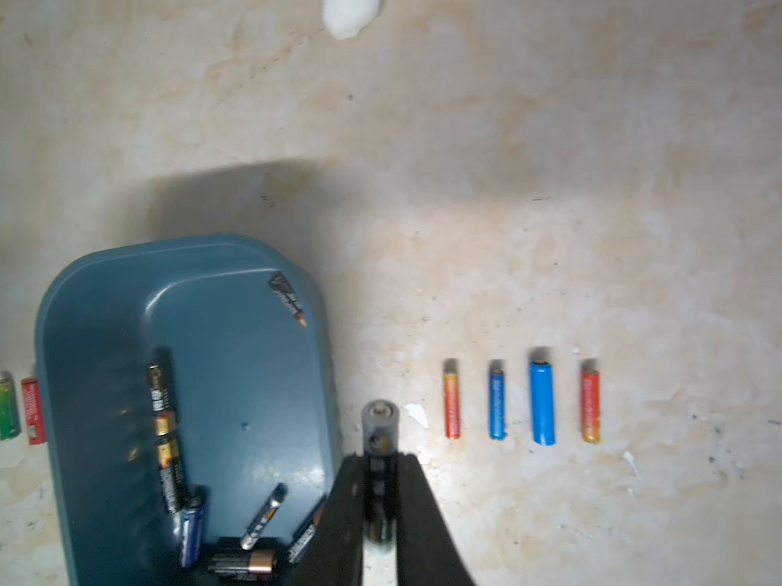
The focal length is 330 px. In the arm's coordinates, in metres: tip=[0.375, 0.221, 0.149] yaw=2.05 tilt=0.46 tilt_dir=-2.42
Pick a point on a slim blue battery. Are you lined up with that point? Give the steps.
Slim blue battery: at (497, 403)
Going straight down, the gripper lands at: (366, 475)
Error right in the image ~ 0.071 m
Error up in the image ~ -0.022 m, ignoring height (the point only appears above the landing spot because of the viewpoint)
Image right, in the arm's axes = (cos(yaw), sin(yaw)) = (cos(2.05), sin(2.05)) = (-0.461, 0.887)
Image up, in the arm's axes = (-sin(yaw), cos(yaw)) = (-0.887, -0.461)
Move = error right * image right + error up * image up = 0.071 * (-0.461, 0.887) + (-0.022) * (-0.887, -0.461) = (-0.013, 0.073) m
Target = tip + move = (0.375, 0.221) + (-0.013, 0.073) = (0.362, 0.294) m
Distance to move = sqrt((-0.013)**2 + 0.073**2) = 0.074 m
Lined up (within 0.02 m)? 0.074 >= 0.02, so no
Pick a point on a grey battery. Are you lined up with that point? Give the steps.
Grey battery: at (379, 415)
Going straight down, the gripper lands at: (366, 475)
Error right in the image ~ 0.004 m
Error up in the image ~ 0.019 m
Image right, in the arm's axes = (cos(yaw), sin(yaw)) = (cos(2.05), sin(2.05)) = (-0.461, 0.887)
Image up, in the arm's axes = (-sin(yaw), cos(yaw)) = (-0.887, -0.461)
Move = error right * image right + error up * image up = 0.004 * (-0.461, 0.887) + 0.019 * (-0.887, -0.461) = (-0.019, -0.005) m
Target = tip + move = (0.375, 0.221) + (-0.019, -0.005) = (0.356, 0.216) m
Distance to move = sqrt((-0.019)**2 + (-0.005)**2) = 0.01965 m
Lined up (within 0.02 m)? 0.01965 < 0.02, so yes
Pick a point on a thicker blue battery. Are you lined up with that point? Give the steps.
Thicker blue battery: at (542, 401)
Going straight down, the gripper lands at: (366, 475)
Error right in the image ~ 0.098 m
Error up in the image ~ -0.018 m, ignoring height (the point only appears above the landing spot because of the viewpoint)
Image right, in the arm's axes = (cos(yaw), sin(yaw)) = (cos(2.05), sin(2.05)) = (-0.461, 0.887)
Image up, in the arm's axes = (-sin(yaw), cos(yaw)) = (-0.887, -0.461)
Move = error right * image right + error up * image up = 0.098 * (-0.461, 0.887) + (-0.018) * (-0.887, -0.461) = (-0.029, 0.095) m
Target = tip + move = (0.375, 0.221) + (-0.029, 0.095) = (0.346, 0.316) m
Distance to move = sqrt((-0.029)**2 + 0.095**2) = 0.099 m
Lined up (within 0.02 m)? 0.099 >= 0.02, so no
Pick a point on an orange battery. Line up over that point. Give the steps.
Orange battery: at (452, 401)
Going straight down, the gripper lands at: (366, 475)
Error right in the image ~ 0.042 m
Error up in the image ~ -0.022 m, ignoring height (the point only appears above the landing spot because of the viewpoint)
Image right, in the arm's axes = (cos(yaw), sin(yaw)) = (cos(2.05), sin(2.05)) = (-0.461, 0.887)
Image up, in the arm's axes = (-sin(yaw), cos(yaw)) = (-0.887, -0.461)
Move = error right * image right + error up * image up = 0.042 * (-0.461, 0.887) + (-0.022) * (-0.887, -0.461) = (0.000, 0.047) m
Target = tip + move = (0.375, 0.221) + (0.000, 0.047) = (0.375, 0.268) m
Distance to move = sqrt(0.000**2 + 0.047**2) = 0.047 m
Lined up before the move (within 0.02 m)? 0.047 >= 0.02, so no
